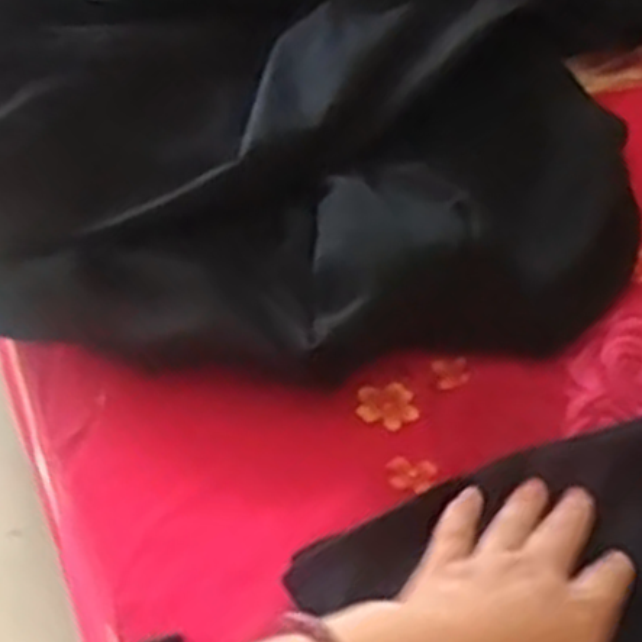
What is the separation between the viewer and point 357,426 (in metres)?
0.582

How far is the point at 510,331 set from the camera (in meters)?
0.627

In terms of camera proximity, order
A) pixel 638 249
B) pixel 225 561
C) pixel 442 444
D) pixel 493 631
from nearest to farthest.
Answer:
1. pixel 493 631
2. pixel 225 561
3. pixel 442 444
4. pixel 638 249

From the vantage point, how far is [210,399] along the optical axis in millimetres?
577

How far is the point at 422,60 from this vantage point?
2.338ft

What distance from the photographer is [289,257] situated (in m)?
0.593

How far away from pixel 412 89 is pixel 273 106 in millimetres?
90

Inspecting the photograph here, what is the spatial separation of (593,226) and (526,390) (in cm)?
11.1

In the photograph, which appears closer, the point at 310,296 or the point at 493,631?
the point at 493,631

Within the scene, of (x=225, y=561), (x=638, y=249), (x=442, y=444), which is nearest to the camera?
(x=225, y=561)

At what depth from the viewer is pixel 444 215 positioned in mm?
628

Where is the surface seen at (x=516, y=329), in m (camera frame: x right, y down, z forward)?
(0.108, 0.005, 0.628)

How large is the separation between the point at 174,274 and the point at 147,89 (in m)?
0.166

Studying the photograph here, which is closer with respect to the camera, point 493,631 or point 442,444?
point 493,631

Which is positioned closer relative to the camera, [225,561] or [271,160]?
[225,561]

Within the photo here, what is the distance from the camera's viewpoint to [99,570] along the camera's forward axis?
1.840 feet

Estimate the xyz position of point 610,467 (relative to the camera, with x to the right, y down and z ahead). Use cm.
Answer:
(13.9, 7.0, 54.9)

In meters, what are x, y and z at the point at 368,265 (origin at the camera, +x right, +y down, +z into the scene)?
(0.025, -0.028, 0.586)

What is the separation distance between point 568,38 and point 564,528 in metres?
0.383

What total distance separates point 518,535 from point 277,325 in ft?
0.522

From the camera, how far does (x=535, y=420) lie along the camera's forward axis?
602mm

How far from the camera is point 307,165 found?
643mm

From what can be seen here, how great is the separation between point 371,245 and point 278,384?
0.085 meters
